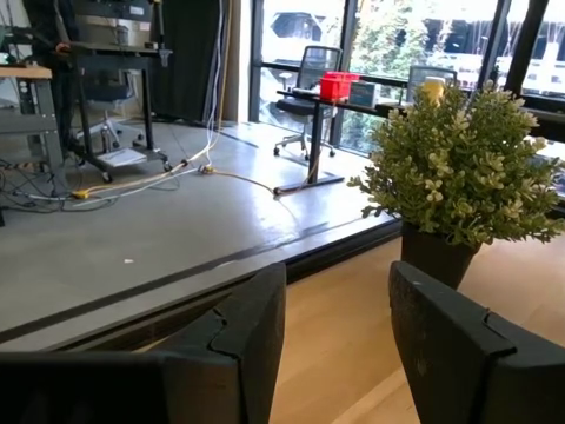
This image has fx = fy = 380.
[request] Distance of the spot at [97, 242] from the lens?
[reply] 1888 mm.
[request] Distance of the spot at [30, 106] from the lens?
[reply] 2084 mm.
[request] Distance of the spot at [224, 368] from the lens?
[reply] 54 mm.
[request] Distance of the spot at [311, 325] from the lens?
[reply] 344 mm.
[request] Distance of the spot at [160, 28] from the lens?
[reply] 2513 mm.
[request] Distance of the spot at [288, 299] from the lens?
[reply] 377 mm.
